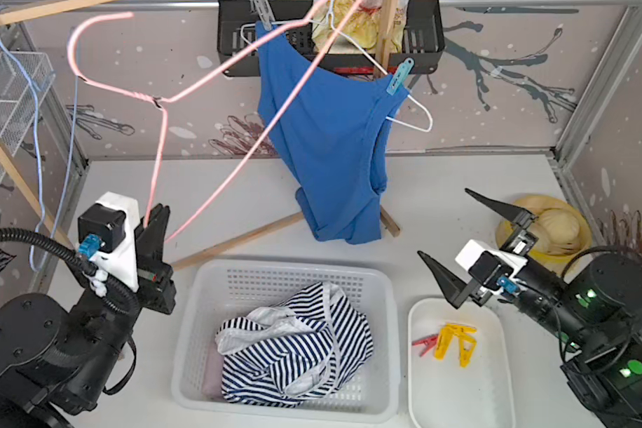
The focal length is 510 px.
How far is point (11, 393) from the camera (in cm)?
37.7
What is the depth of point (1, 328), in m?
0.382
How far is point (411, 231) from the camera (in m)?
1.090
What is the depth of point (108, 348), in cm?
45.7
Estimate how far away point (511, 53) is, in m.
1.109
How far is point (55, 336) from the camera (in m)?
0.374
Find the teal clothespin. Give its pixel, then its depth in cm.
(400, 74), 70.9 cm
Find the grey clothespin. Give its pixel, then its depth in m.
(268, 18), 0.817 m
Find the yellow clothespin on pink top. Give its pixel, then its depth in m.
(467, 342), 0.934 m
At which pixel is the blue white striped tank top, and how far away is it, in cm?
(305, 349), 77.7 cm
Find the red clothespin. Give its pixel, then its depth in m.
(427, 343), 0.922 m
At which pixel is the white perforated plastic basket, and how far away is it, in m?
(215, 290), 0.921 m
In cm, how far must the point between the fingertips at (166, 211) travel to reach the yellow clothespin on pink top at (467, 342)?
64.2
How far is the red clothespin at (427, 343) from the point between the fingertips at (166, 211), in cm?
58.2
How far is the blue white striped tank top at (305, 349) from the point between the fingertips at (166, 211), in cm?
34.5
